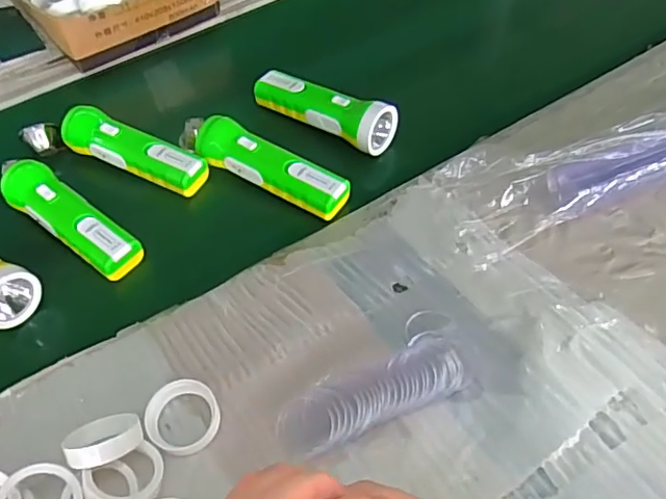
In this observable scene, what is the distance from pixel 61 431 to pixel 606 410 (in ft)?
1.31

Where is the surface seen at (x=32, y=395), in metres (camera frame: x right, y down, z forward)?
(-0.233, 0.114, 0.441)

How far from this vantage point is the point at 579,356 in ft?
1.51

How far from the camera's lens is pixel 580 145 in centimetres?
51.5

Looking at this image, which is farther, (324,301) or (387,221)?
(387,221)

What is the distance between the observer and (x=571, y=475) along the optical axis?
0.41 metres

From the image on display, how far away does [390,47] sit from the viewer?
3.183ft

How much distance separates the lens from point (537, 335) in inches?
18.63

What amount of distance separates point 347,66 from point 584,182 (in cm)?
57.0

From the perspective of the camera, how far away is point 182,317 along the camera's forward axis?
0.48 meters

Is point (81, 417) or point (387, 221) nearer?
point (81, 417)

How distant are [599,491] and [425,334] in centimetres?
15.7

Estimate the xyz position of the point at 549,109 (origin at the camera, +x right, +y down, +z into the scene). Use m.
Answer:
(0.217, -0.141, 0.604)

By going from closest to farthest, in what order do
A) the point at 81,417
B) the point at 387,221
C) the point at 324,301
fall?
the point at 81,417 < the point at 324,301 < the point at 387,221

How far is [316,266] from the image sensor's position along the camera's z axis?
512mm

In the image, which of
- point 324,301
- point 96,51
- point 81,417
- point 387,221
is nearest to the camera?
point 81,417

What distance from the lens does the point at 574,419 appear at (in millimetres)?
432

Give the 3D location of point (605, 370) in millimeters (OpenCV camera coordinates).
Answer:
(204, 91, 455)

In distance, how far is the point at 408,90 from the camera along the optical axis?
0.99m

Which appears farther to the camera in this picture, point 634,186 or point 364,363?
point 634,186

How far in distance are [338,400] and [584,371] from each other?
18.7 centimetres

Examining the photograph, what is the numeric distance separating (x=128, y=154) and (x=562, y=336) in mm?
423

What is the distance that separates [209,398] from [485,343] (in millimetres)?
218
